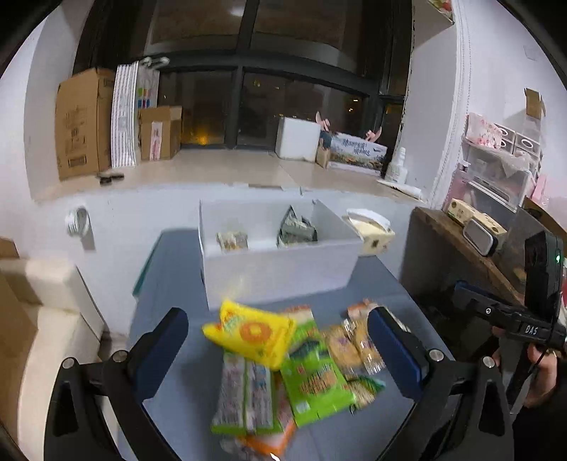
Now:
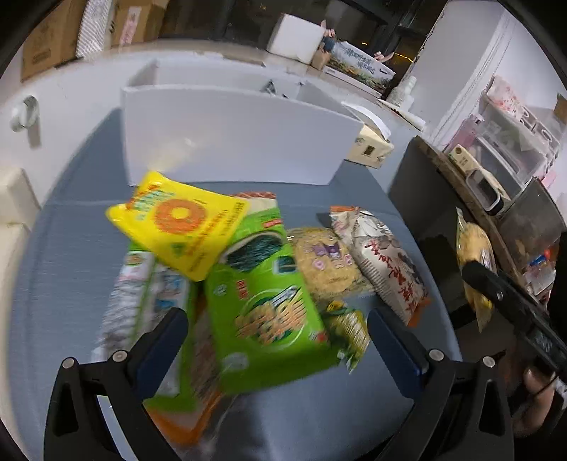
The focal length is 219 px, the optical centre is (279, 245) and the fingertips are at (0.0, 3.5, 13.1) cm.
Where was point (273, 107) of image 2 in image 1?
[301, 253]
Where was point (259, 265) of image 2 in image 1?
[308, 356]
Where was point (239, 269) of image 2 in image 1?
[298, 360]
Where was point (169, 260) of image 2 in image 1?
[257, 359]
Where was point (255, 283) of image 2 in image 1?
[307, 366]
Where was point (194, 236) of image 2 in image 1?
[268, 345]
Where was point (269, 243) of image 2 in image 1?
[312, 344]
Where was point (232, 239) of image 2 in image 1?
[291, 344]
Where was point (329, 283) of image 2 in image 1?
[351, 359]
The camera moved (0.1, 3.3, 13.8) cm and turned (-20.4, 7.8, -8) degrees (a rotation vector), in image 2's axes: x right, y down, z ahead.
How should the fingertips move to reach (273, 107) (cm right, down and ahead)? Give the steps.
Match in image 1: (301, 253)
Lens distortion: too large to triangulate
Depth ≈ 19.0 cm
Right of the camera ≈ -0.6 cm
Down from the camera ≈ -14.0 cm
From the fingertips = (right, down, depth) - fingertips = (-0.6, -14.0, 19.0) - (0.0, 3.5, 13.1) = (-0.6, -17.5, 5.9) cm
Would closing now pinch that exact spot? no
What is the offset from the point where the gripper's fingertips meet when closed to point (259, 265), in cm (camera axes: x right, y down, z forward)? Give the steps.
Match in image 1: (308, 356)
Lens distortion: too large to triangulate
Depth ≈ 16.1 cm
Right of the camera = (x - centre x) · depth / focal length = (259 - 279) · 16.1 / 219 = -1.5 cm
Down from the camera = (y - centre y) · depth / focal length = (265 - 245) · 16.1 / 219 = 1.5 cm
From the fingertips = (right, down, depth) - fingertips = (-1.5, 1.5, 16.1) - (0.0, 3.5, 13.1) = (-1.5, -2.0, 3.0) cm
Would closing now pinch that exact spot? no
